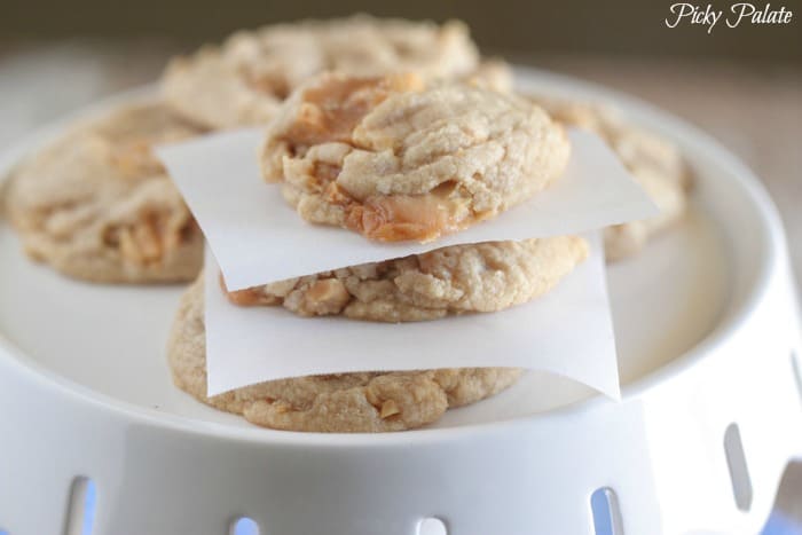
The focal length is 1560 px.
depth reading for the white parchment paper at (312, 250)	0.371 metres
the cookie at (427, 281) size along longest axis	0.086 metres
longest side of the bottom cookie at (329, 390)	0.081 metres
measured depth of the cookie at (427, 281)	0.373 metres
